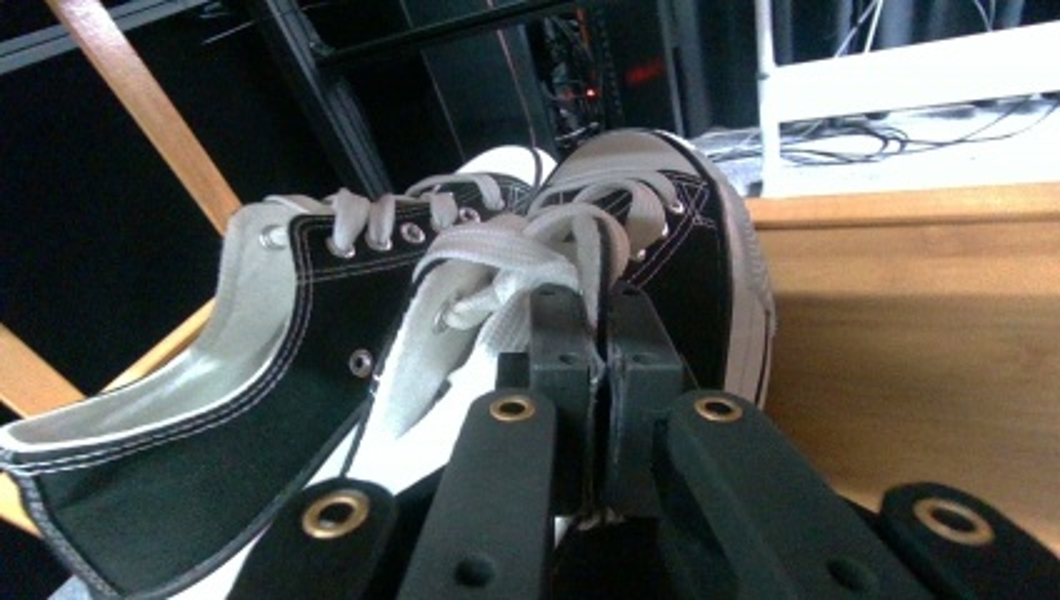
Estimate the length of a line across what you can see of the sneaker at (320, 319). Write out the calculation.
Real size ~ 19.0 cm
Edges: (63, 557), (478, 174)
Apparent size = sqrt((478 - 63)**2 + (557 - 174)**2) = 565 px
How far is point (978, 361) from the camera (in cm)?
15.7
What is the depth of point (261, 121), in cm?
139.0
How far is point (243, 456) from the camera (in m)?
0.148
